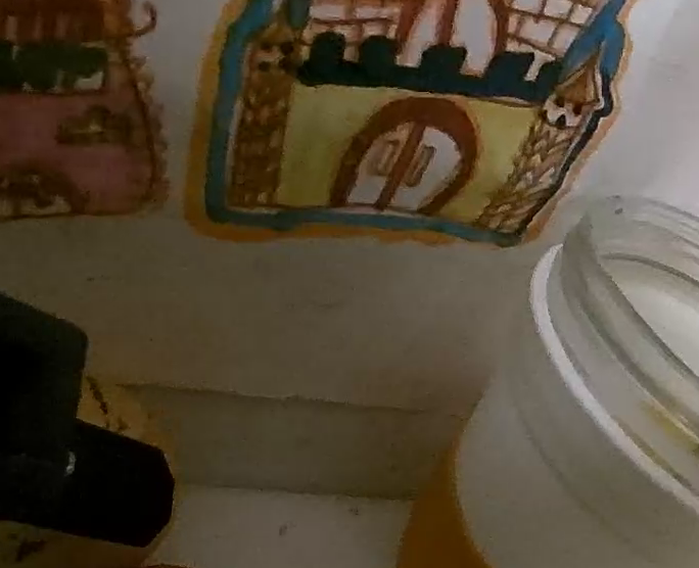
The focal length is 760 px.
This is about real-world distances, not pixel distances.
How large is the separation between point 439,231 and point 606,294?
0.129 feet

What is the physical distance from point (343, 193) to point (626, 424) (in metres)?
0.069

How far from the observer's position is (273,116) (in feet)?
0.451

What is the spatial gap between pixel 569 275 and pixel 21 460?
0.114 meters

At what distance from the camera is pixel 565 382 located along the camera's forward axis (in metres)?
0.133

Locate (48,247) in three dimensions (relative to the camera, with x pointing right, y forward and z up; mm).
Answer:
(-57, 140, 8)

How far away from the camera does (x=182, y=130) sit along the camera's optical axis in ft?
0.438

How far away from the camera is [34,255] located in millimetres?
140

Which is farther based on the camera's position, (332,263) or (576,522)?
(332,263)

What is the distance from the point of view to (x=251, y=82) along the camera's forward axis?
0.132 metres

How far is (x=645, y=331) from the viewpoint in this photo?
5.20 inches

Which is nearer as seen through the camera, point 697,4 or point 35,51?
point 35,51

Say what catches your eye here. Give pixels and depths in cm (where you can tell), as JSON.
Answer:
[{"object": "ribbed glass jar", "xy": [632, 463]}, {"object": "round yellow fruit", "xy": [59, 562], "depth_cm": 14.0}]

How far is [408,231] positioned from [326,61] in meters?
0.043

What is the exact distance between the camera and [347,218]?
0.156 meters

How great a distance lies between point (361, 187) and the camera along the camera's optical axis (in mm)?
152

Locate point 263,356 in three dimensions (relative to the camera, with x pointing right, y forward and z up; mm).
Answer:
(-20, 176, -17)

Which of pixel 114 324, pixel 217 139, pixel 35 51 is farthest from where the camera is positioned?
pixel 114 324
